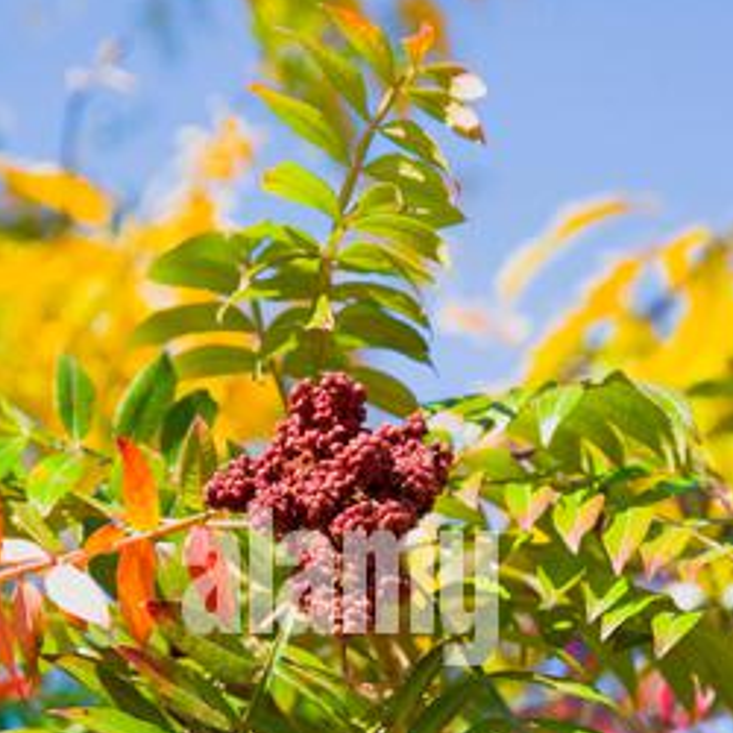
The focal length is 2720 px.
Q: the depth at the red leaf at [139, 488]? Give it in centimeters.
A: 100.5 cm from the camera.
